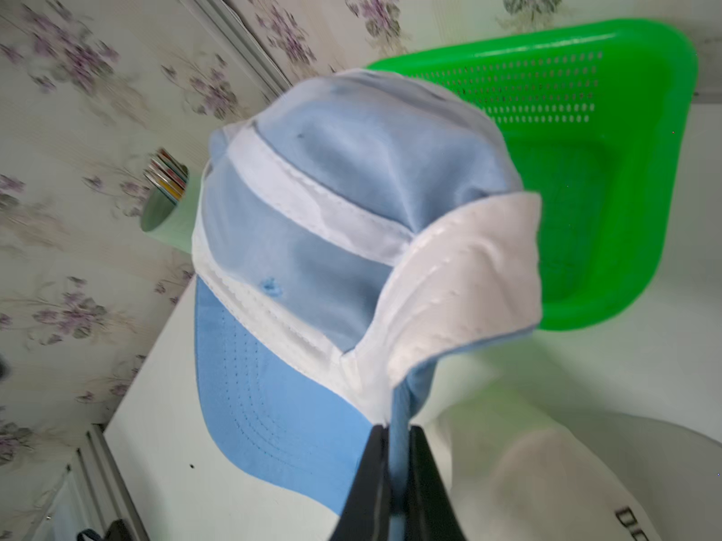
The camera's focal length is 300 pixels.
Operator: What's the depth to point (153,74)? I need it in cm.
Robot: 55.7cm
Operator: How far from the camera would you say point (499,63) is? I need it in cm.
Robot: 31.0cm
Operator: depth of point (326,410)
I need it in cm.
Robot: 16.1cm
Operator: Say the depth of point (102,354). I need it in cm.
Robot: 61.8cm
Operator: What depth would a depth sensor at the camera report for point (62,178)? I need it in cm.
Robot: 52.0cm
